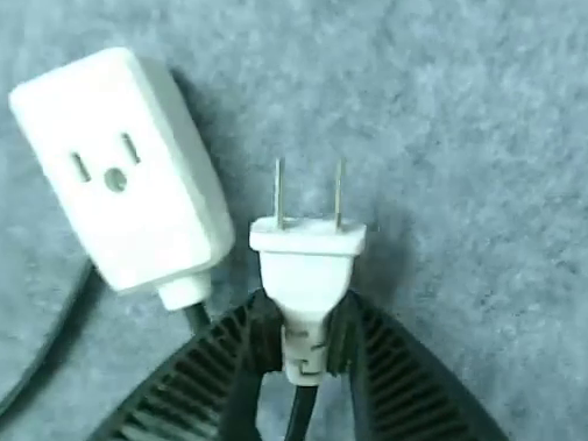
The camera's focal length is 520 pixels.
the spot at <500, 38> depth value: 15 cm
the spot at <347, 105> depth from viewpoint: 15 cm
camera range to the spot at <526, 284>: 16 cm
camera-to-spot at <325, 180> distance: 16 cm
